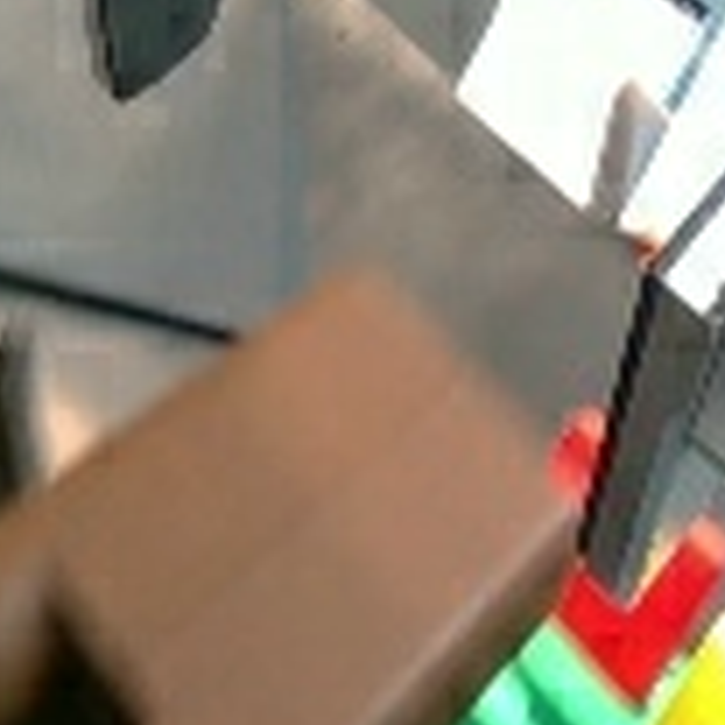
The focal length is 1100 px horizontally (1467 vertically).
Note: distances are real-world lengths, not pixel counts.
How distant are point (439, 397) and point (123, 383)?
10.88 inches

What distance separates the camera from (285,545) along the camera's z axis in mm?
166

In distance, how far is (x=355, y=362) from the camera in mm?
190

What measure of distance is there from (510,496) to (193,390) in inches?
2.11

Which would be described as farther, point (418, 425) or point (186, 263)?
point (186, 263)

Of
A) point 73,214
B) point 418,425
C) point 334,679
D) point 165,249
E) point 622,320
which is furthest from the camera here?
point 622,320

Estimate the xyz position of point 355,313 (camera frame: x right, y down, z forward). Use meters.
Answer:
(-0.001, -0.006, 0.198)

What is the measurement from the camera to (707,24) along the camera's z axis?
239.0 centimetres

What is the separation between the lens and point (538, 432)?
0.592m

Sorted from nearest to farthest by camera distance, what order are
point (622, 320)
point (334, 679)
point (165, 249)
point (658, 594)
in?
point (334, 679), point (658, 594), point (165, 249), point (622, 320)

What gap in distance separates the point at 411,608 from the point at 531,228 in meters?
0.464

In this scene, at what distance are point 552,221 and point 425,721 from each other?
470 mm

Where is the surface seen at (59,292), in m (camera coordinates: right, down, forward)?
(-0.127, -0.022, 0.459)

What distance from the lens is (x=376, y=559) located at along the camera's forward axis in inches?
6.60

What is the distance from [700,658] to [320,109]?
1.465ft

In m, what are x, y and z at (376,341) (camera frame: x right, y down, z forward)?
(0.002, -0.003, 0.194)

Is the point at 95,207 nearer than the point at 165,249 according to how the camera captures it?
Yes

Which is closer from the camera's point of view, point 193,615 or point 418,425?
point 193,615

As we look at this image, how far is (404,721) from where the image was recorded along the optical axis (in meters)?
0.155

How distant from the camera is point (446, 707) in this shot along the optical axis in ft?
0.535

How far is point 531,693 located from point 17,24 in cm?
29.0

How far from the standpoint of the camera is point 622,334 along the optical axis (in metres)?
0.586

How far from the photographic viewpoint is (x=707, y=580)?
1.215 feet
